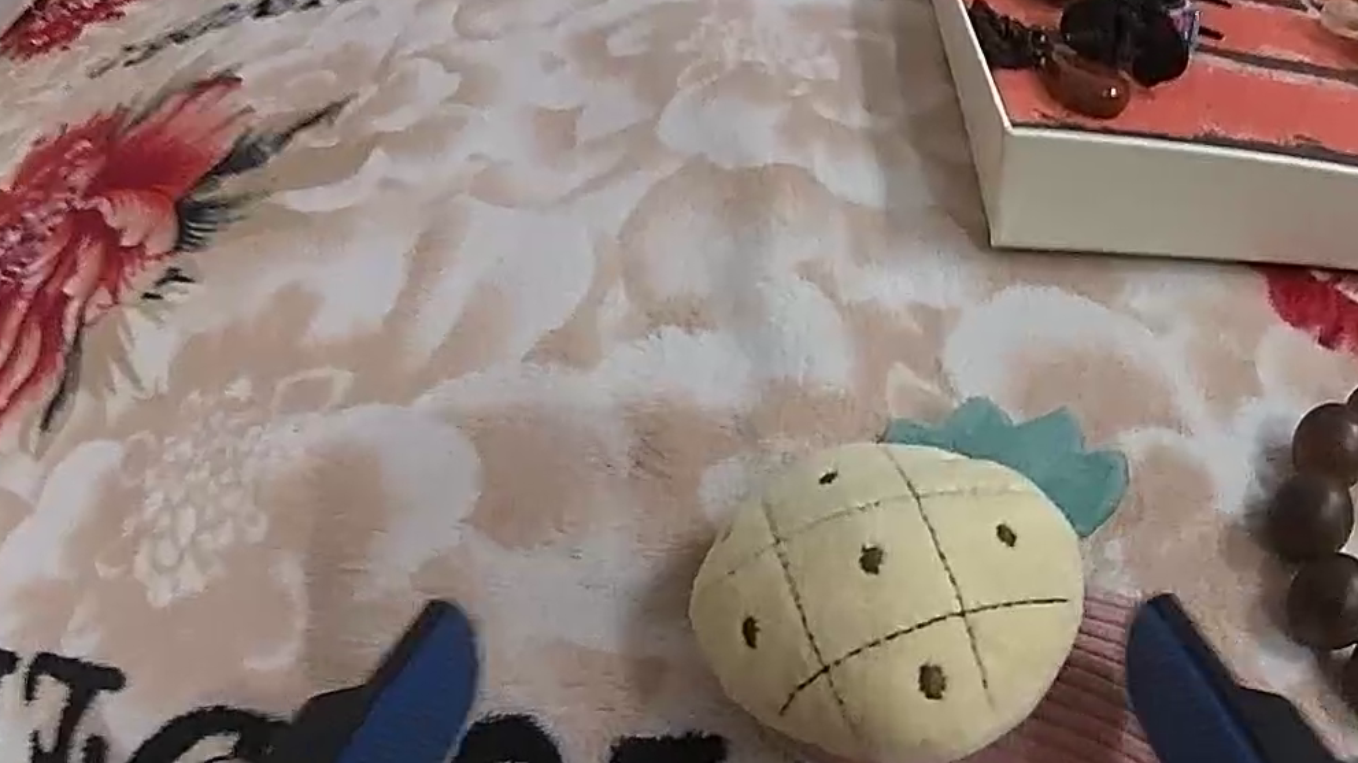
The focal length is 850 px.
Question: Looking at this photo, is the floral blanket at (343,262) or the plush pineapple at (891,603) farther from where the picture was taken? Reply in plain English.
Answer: Of the two, the floral blanket at (343,262) and the plush pineapple at (891,603), the farther is the floral blanket.

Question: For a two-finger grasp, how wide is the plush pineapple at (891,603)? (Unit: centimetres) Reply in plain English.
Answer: The plush pineapple at (891,603) measures 5.6 centimetres across.

